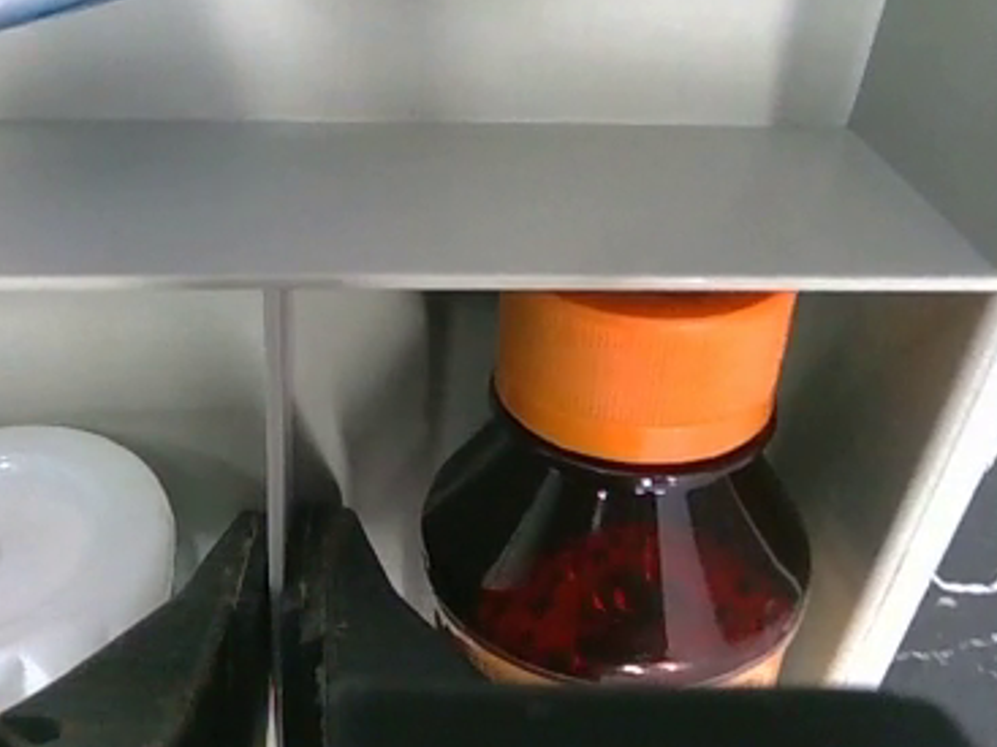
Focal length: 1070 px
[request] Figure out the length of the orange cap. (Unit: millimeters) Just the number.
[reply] 27
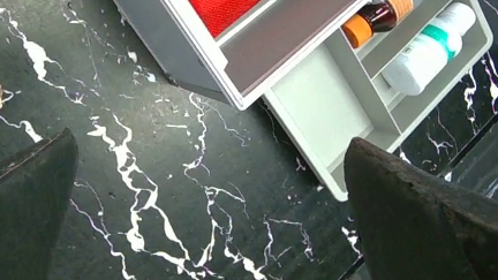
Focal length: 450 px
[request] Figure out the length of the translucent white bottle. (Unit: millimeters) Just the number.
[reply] 107
